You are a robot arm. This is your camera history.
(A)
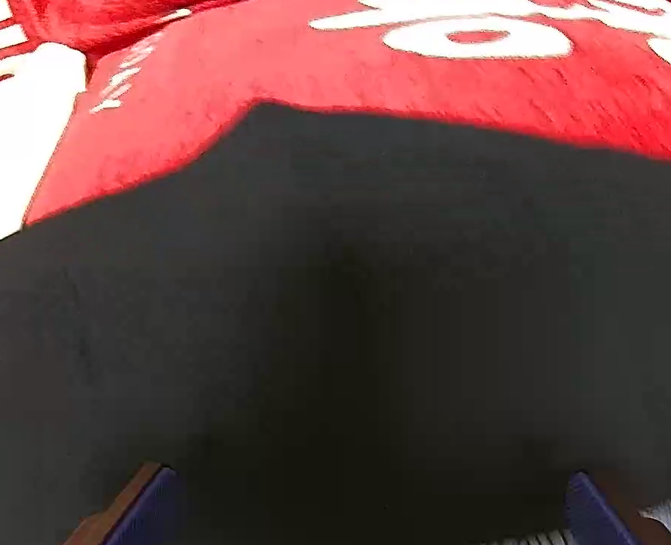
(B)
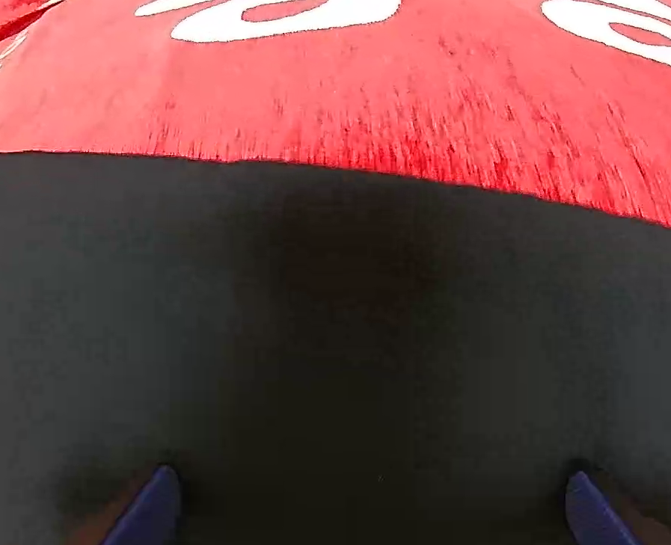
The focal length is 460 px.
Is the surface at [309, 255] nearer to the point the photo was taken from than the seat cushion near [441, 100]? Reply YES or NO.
YES
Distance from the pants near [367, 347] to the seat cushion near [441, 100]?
104mm
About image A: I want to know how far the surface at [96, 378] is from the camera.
154mm
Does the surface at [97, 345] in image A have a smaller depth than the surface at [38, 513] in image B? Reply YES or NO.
NO
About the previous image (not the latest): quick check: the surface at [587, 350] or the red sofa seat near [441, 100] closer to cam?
the surface at [587, 350]
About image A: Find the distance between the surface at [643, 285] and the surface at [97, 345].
204mm
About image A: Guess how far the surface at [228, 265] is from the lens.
165mm
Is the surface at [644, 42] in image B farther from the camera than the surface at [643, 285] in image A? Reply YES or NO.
YES
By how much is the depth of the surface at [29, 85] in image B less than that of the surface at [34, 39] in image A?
131mm
